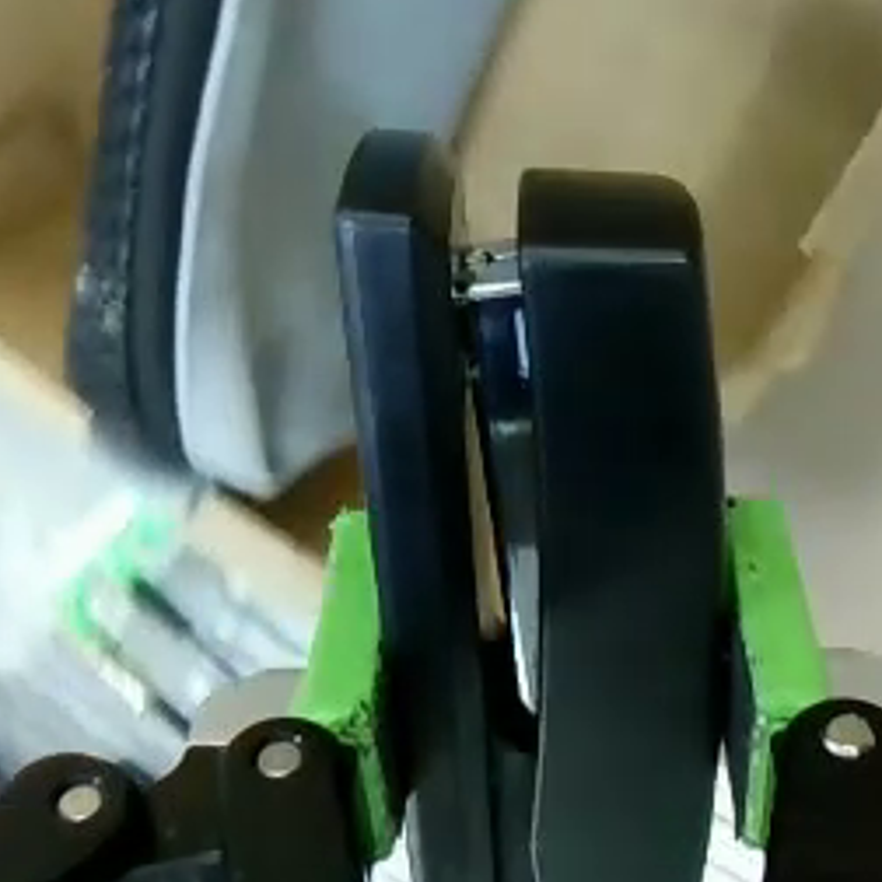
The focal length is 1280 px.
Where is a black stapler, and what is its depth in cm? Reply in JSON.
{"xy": [579, 425], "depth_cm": 11.8}
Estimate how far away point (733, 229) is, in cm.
29.0
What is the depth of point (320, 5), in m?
0.225
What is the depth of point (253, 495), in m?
0.279
